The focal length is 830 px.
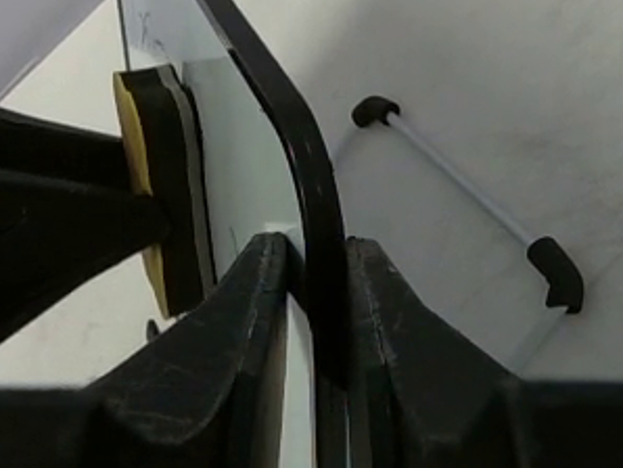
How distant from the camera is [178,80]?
0.245 m

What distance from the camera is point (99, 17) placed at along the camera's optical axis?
2.440 feet

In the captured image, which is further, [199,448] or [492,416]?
[199,448]

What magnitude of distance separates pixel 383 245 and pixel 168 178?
0.137 metres

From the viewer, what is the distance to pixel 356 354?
98mm

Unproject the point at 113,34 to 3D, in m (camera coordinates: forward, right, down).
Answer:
(0.694, -0.170, -0.172)

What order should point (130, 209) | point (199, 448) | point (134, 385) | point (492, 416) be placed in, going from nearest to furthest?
point (492, 416)
point (199, 448)
point (134, 385)
point (130, 209)

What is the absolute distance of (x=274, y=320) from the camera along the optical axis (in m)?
0.121

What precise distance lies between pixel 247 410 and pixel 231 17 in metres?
0.110

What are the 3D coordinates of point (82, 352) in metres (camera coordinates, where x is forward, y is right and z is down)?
(0.544, -0.148, 0.075)

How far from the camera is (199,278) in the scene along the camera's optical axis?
9.59 inches

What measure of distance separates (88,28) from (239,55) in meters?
0.650

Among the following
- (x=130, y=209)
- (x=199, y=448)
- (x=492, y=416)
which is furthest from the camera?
(x=130, y=209)

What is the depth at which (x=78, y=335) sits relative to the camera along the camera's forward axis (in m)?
0.558

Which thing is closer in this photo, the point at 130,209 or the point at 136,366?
the point at 136,366

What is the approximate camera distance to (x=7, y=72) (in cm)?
94.1

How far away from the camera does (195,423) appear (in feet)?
0.219

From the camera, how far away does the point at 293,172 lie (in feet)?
0.436

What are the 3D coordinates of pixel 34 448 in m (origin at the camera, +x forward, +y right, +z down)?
(0.038, -0.012, 0.010)

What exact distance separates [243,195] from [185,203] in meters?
0.053

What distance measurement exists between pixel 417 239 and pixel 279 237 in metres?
0.194

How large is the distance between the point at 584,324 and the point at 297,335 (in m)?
0.148
